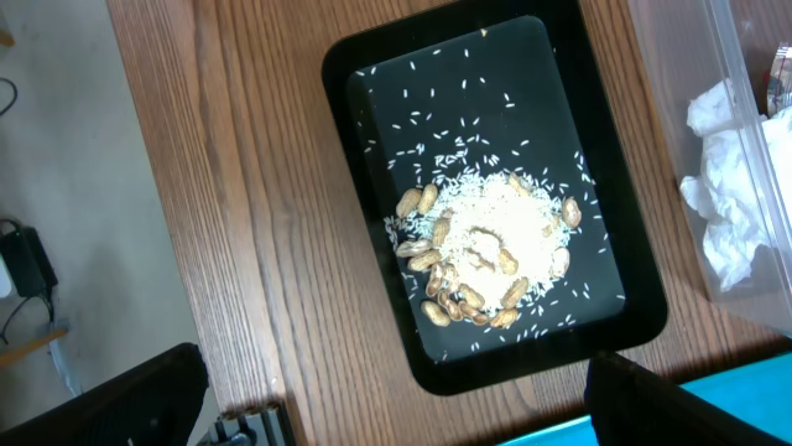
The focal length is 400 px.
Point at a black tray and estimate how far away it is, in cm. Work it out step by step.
Pixel: (559, 118)
Edges: (368, 227), (620, 151)
Size in the image = sqrt((620 - 368)^2 + (227 - 151)^2) = 263 px
Physical size ≈ 19.4 cm
Depth = focal length * physical size / size in the image = 400 * 19.4 / 263 = 29.5 cm
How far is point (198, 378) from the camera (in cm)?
9.3
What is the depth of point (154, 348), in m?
1.163
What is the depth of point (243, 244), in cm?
33.9
